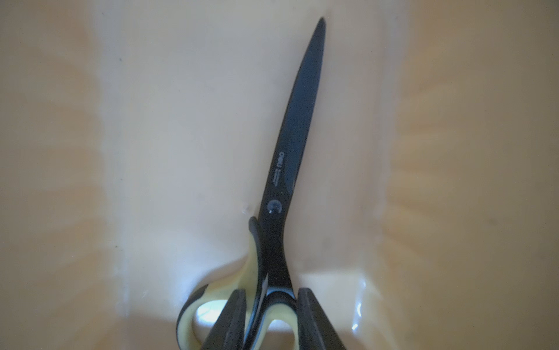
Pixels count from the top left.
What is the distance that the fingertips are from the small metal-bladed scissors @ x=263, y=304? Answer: Looks like 9 millimetres.
